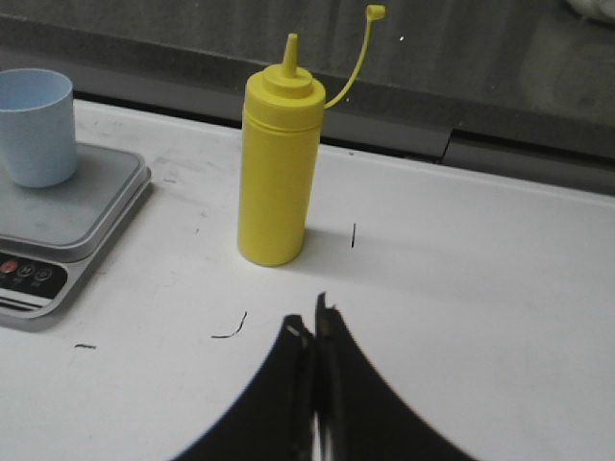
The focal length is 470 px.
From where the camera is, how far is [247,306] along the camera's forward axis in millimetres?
406

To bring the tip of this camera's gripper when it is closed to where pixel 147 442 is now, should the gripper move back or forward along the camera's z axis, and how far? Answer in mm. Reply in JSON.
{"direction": "forward", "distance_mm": 194}

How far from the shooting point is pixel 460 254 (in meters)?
0.492

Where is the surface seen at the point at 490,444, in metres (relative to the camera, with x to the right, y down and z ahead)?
(0.131, 0.159, 0.337)

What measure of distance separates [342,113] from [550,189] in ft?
0.924

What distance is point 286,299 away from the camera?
1.370 ft

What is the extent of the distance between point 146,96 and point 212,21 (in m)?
0.135

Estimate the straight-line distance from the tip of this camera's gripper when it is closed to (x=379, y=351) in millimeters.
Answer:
287

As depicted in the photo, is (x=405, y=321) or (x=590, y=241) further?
(x=590, y=241)

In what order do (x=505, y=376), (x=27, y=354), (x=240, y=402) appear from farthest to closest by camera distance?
(x=505, y=376)
(x=27, y=354)
(x=240, y=402)

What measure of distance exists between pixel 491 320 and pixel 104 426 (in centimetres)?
32.4

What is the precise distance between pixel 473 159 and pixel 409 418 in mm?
595

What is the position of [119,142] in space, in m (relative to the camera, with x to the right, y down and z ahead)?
(-0.221, -0.092, 0.567)

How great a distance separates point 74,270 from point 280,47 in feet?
1.228

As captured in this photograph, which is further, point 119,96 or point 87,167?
point 119,96

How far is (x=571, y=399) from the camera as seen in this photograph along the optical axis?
37.3cm

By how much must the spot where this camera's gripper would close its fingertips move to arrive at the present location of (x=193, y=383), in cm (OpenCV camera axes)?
(-8.4, 8.8, 22.9)

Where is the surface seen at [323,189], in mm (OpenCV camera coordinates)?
(22, -35, 551)

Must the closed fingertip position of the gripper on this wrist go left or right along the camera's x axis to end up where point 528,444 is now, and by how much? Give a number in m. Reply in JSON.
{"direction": "right", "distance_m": 0.156}

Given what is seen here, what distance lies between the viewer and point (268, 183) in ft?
1.248

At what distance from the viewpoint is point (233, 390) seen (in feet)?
1.132

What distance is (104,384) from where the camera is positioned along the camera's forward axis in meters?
0.337

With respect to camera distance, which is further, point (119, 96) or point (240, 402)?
point (119, 96)

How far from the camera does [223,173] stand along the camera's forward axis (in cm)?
54.9

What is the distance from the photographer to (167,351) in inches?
14.28

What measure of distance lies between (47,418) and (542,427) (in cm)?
34.7

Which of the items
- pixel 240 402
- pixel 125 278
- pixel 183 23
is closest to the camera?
pixel 240 402
